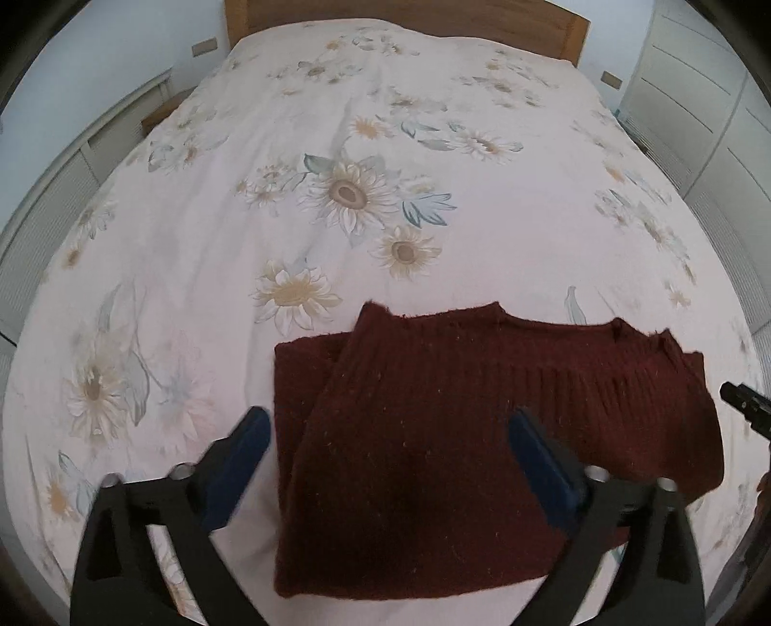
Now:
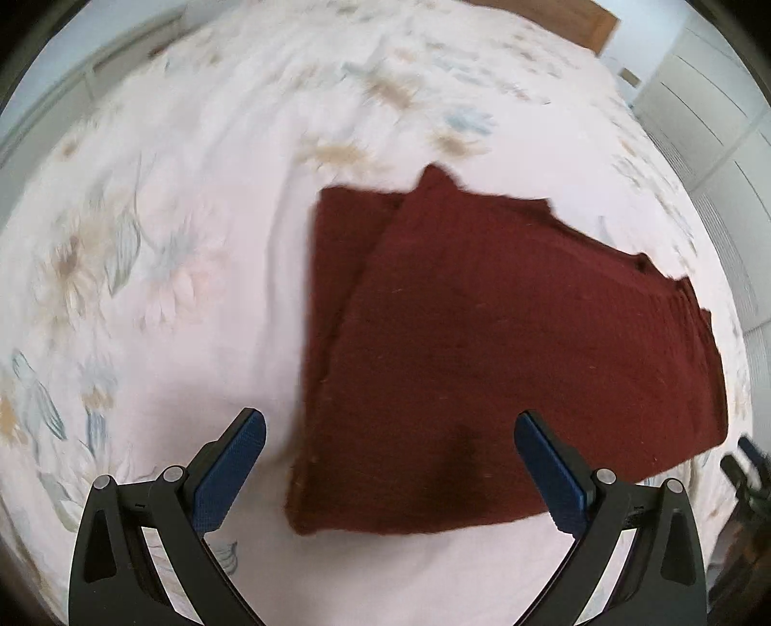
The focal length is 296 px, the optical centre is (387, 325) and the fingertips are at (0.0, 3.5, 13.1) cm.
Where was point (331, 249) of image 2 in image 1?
[284, 413]
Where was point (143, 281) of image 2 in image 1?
[157, 417]
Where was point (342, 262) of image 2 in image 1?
[293, 426]
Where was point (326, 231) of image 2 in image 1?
[279, 394]
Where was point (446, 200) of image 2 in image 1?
[382, 339]
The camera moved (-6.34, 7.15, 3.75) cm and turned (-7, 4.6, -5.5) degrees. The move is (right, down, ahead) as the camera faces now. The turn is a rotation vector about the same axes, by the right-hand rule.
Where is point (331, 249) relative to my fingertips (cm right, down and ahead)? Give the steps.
In image 1: (284, 413)
Lens distortion: too large to triangulate
Depth ≈ 18.0 cm
Right of the camera ≈ -3.5 cm
Down from the camera ≈ -4.8 cm
Offset = (right, down, depth) − fingertips = (-3.5, -4.8, 18.0) − (0.0, 3.5, 13.1) = (-3.5, -8.3, 4.9) cm
Between the fingers? no
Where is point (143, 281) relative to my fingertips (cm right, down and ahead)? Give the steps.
In image 1: (157, 417)
Lens distortion: too large to triangulate
Depth ≈ 15.8 cm
Right of the camera ≈ -17.7 cm
Down from the camera ≈ -3.1 cm
Offset = (right, down, depth) − fingertips = (-17.7, -3.1, 15.8) − (0.0, 3.5, 13.1) = (-17.7, -6.6, 2.7) cm
Between the fingers? no
